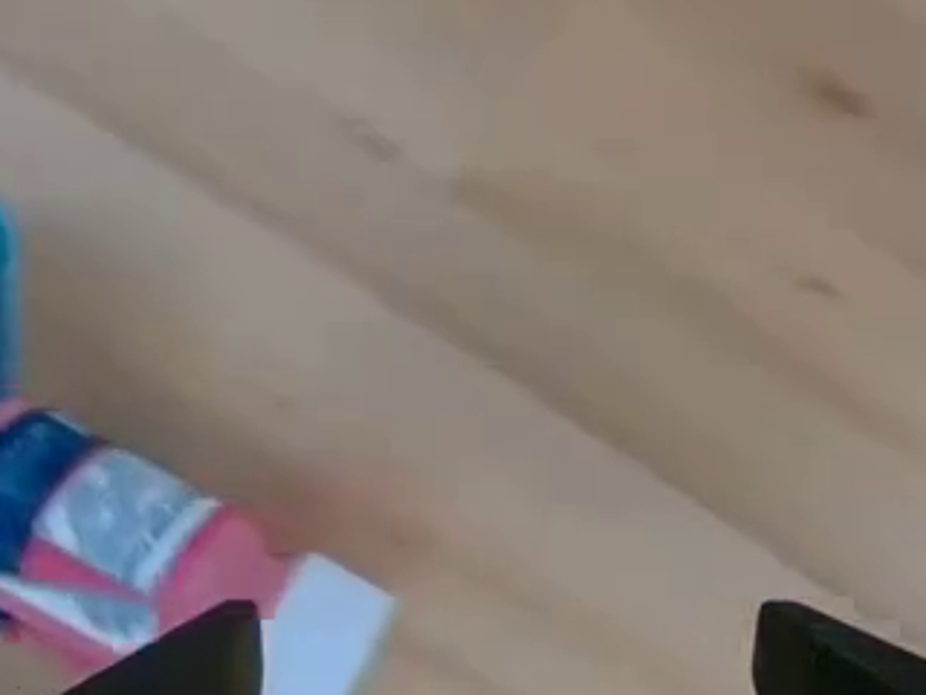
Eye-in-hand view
1. In the direction the gripper is pointing, how far off is the white cap at x=325, y=632? Tell me briefly.
Looks like 1.7 inches.
2. Which way is the white cap at x=325, y=632 from the fingertips, left or right, and how far? Tell me briefly.
I'd say 1.1 inches to the left.
